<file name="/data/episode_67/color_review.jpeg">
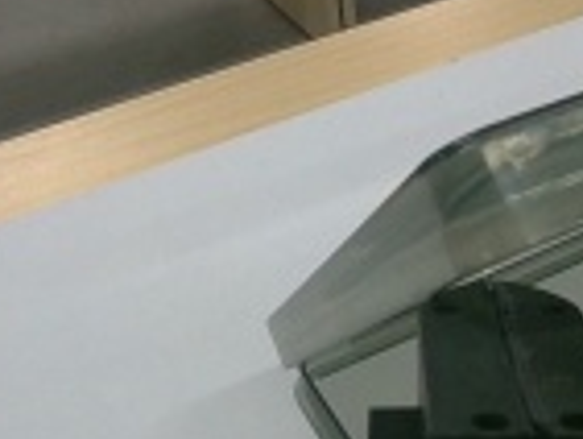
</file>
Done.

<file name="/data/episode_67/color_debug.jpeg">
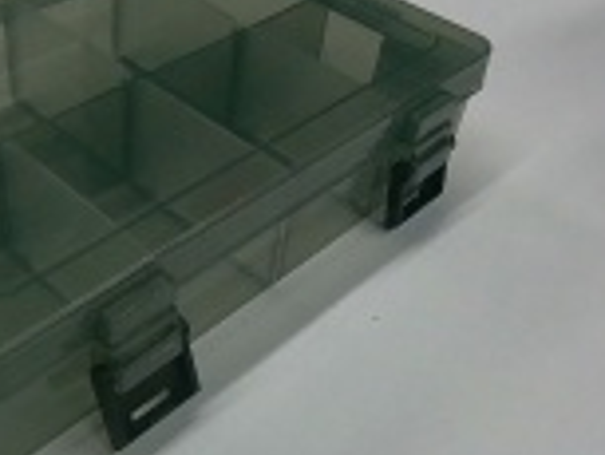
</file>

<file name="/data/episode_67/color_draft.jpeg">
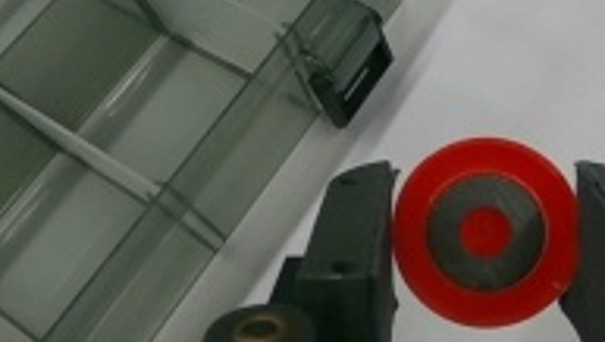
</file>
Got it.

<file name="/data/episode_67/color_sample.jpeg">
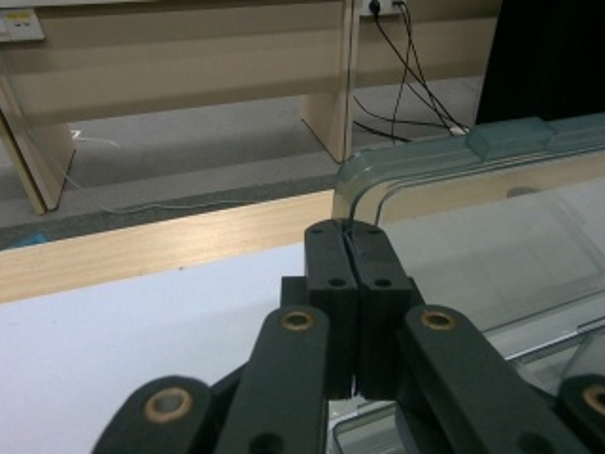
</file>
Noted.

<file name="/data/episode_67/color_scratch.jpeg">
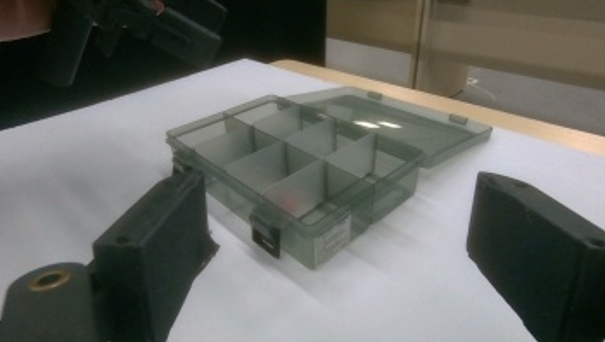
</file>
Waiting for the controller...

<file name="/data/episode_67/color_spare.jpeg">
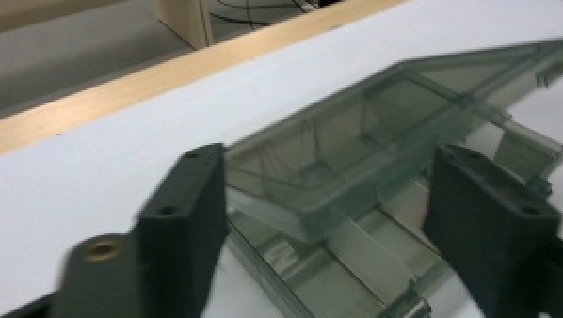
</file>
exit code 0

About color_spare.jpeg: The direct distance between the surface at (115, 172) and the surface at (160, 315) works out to 30.0 cm.
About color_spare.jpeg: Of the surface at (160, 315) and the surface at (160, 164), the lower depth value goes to the surface at (160, 315).
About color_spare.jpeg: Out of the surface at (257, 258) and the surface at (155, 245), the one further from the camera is the surface at (257, 258).
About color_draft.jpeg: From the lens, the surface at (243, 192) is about 18.7 cm away.
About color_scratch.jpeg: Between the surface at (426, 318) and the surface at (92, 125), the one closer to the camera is the surface at (426, 318).
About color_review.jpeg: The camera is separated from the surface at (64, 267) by 31.4 cm.
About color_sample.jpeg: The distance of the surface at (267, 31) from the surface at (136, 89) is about 48.1 cm.
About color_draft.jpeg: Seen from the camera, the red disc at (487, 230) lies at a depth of 8.5 cm.
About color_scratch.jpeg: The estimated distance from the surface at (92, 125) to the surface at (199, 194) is 43.4 cm.
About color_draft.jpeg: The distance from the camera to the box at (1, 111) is 19.6 cm.
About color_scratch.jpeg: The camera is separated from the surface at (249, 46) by 122.0 cm.
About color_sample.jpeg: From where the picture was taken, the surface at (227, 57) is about 140.4 cm away.
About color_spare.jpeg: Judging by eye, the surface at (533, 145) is 25.8 cm from the camera.
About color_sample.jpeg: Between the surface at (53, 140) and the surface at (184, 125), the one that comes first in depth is the surface at (53, 140).
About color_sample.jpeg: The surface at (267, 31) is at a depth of 140.8 cm.
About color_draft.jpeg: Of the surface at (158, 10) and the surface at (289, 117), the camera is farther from the surface at (158, 10).
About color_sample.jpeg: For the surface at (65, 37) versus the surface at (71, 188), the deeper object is the surface at (71, 188).
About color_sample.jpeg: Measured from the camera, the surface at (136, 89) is 134.5 cm away.
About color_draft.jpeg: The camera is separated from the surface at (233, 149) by 17.1 cm.
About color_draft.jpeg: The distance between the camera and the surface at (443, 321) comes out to 17.0 cm.
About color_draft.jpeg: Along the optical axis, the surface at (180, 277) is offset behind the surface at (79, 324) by 2.7 cm.
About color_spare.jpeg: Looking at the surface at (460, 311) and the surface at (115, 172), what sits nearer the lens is the surface at (460, 311).
